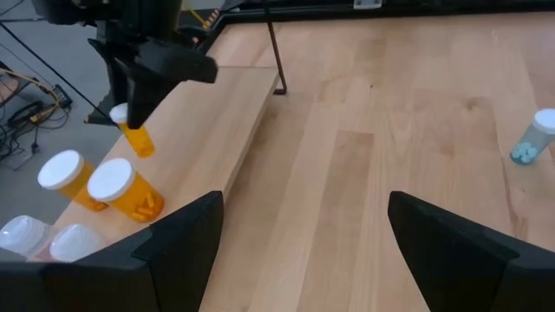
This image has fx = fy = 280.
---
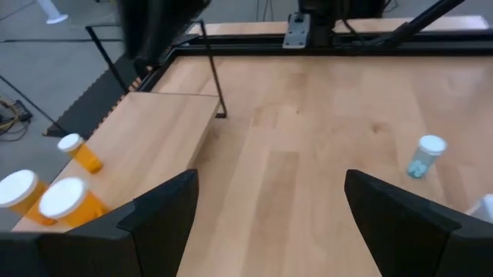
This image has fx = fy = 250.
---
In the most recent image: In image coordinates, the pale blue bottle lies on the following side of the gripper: right.
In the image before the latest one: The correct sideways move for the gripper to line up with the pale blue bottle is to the right.
